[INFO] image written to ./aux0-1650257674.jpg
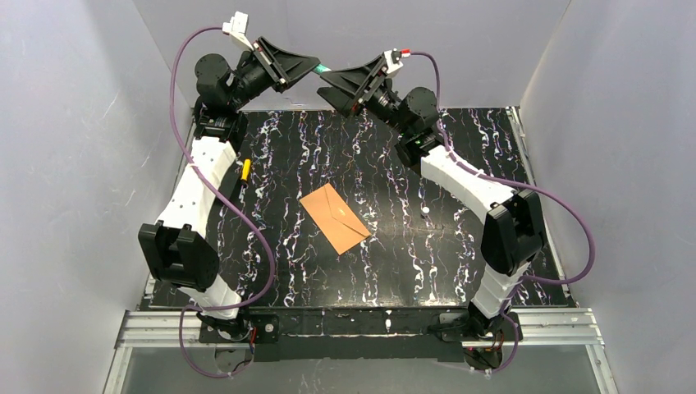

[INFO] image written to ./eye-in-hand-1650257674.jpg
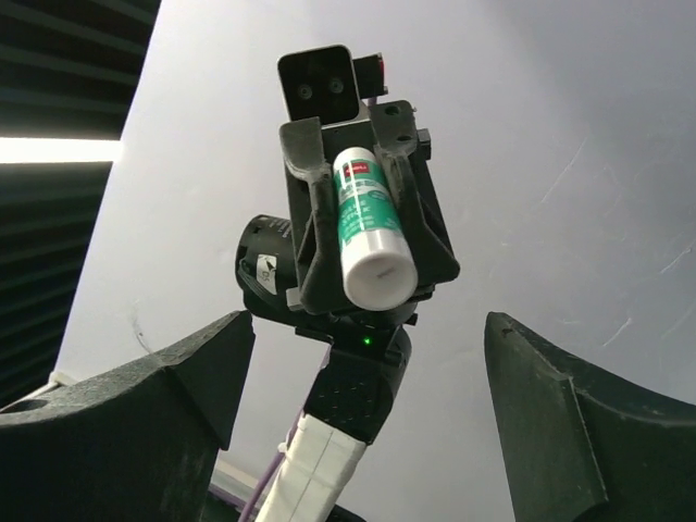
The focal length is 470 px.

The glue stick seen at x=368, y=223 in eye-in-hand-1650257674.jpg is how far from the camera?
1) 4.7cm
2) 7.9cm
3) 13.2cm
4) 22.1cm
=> 3
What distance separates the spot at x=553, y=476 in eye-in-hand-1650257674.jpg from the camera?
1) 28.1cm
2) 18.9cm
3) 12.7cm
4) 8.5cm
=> 4
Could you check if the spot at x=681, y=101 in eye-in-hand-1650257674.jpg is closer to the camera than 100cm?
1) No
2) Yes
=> 2
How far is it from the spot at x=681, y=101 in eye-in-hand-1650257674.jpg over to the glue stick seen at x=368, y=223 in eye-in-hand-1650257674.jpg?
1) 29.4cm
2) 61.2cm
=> 2
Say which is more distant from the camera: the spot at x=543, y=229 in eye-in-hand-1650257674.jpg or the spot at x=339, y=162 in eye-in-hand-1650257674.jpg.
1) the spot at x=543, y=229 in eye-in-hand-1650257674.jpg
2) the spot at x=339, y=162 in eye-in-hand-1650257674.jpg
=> 1
